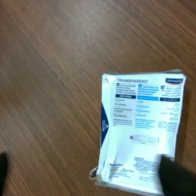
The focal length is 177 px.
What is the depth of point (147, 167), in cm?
16.6
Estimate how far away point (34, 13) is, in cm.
25.1
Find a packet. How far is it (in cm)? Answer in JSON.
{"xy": [141, 130], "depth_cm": 16.8}
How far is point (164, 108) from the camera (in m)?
0.162
